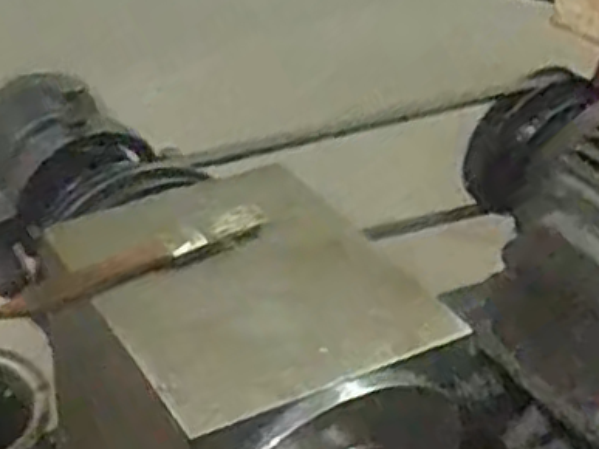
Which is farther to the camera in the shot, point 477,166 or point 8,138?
point 477,166

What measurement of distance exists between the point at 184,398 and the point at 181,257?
0.319 ft

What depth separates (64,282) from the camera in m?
0.463

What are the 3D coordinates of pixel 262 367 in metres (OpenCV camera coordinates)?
(-0.018, 0.066, 0.440)

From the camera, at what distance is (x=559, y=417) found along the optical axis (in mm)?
663

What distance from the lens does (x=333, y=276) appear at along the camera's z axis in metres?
0.492

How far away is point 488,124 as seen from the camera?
2.757 ft

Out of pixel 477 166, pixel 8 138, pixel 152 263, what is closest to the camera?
pixel 152 263

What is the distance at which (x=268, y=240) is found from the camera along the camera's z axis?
51.1cm

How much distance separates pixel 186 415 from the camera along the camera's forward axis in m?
0.407

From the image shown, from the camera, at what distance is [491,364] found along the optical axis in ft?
2.367

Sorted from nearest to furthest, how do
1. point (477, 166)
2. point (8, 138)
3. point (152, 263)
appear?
point (152, 263) < point (8, 138) < point (477, 166)

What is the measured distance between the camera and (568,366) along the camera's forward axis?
25.37 inches

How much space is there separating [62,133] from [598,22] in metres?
0.651

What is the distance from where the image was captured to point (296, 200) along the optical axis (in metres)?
0.541

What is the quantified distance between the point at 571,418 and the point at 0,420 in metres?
0.433

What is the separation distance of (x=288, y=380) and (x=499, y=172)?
0.468m

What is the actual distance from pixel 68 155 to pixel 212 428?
0.293 meters

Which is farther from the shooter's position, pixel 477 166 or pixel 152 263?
pixel 477 166

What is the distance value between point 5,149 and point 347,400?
344 mm

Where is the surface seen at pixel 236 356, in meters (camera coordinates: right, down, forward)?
(-0.030, 0.062, 0.445)

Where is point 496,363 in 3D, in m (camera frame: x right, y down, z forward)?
(0.138, 0.101, 0.717)
